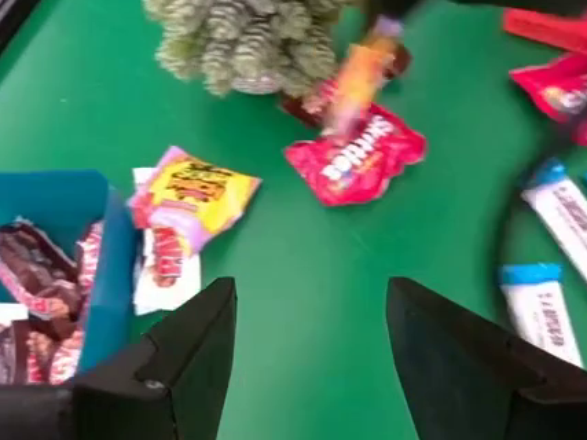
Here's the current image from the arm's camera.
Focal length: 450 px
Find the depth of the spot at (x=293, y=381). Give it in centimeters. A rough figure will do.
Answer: Roughly 27 centimeters.
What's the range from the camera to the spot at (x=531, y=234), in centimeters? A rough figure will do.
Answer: Roughly 29 centimeters.
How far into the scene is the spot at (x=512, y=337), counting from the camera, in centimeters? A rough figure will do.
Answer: Roughly 8 centimeters.
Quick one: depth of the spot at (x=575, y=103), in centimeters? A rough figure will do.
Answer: Roughly 31 centimeters.
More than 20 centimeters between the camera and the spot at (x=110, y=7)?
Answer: Yes.
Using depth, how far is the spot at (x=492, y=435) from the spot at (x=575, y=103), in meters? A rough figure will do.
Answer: Roughly 0.31 meters.
